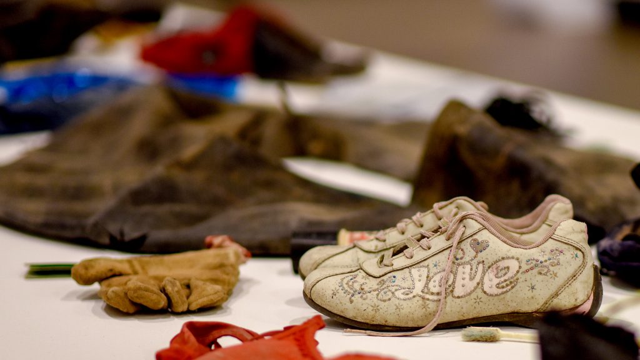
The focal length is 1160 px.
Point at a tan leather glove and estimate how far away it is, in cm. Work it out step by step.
Position in the image: (164, 280)
Opposite edges: (77, 282), (237, 276)
Size in the image = √((237 − 77)² + (282 − 276)²) = 160 px
Physical size ≈ 12.4 cm
Distance = focal length × physical size / size in the image = 1160 × 12.4 / 160 = 89.9 cm
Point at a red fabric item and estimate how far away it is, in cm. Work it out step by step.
Position in the image: (251, 344)
Opposite edges: (161, 350), (392, 359)
Size in the image = √((392 − 161)² + (359 − 350)²) = 231 px
Physical size ≈ 15.5 cm
Distance = focal length × physical size / size in the image = 1160 × 15.5 / 231 = 77.8 cm
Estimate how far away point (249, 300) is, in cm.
91.7
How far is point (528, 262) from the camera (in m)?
0.821
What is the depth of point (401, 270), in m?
0.831
